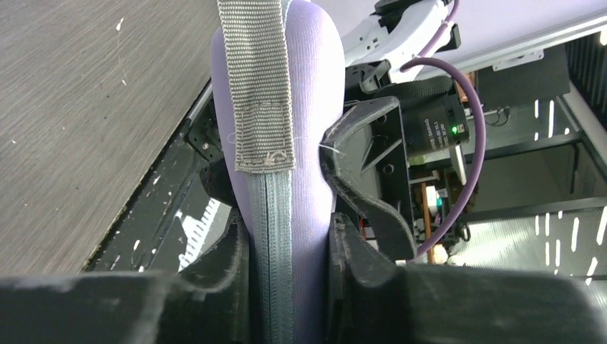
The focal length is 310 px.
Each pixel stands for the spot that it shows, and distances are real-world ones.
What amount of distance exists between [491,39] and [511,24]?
0.141 ft

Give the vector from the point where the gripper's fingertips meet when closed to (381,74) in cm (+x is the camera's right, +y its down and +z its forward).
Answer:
(8.5, -12.2, 17.4)

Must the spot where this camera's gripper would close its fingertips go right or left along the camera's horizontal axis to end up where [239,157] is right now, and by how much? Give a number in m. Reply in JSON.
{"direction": "left", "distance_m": 0.017}

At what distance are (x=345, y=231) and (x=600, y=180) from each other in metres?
4.937

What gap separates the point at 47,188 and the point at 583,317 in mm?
421

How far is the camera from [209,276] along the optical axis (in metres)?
0.069

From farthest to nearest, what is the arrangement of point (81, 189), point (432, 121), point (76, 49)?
1. point (76, 49)
2. point (81, 189)
3. point (432, 121)

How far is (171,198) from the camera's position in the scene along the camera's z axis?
0.457 metres

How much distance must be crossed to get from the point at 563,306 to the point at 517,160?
16.397ft

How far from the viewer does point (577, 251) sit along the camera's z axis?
11.124ft

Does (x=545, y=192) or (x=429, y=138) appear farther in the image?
(x=545, y=192)

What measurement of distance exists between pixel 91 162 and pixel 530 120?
517.9cm

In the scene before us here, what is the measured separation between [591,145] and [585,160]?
205 mm

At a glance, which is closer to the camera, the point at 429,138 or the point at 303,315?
the point at 303,315

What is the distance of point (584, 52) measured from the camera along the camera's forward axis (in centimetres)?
360.3

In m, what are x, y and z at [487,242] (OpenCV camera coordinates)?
(2.268, 0.857, 3.775)

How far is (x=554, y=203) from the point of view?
3609mm

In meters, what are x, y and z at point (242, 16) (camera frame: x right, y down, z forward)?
(-0.018, -0.047, 0.092)

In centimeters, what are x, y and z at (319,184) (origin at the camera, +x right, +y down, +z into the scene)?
(0.5, 0.4, 10.6)

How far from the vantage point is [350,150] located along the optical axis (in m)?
0.133

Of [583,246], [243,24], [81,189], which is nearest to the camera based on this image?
[243,24]

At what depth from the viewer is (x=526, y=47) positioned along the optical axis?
2.229ft

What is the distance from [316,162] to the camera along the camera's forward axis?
105 mm

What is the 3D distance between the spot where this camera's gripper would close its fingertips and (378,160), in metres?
0.055

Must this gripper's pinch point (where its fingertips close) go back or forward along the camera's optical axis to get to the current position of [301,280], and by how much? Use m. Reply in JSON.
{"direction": "back", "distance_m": 0.052}

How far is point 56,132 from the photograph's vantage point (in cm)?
34.3

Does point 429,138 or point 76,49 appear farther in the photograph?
point 76,49
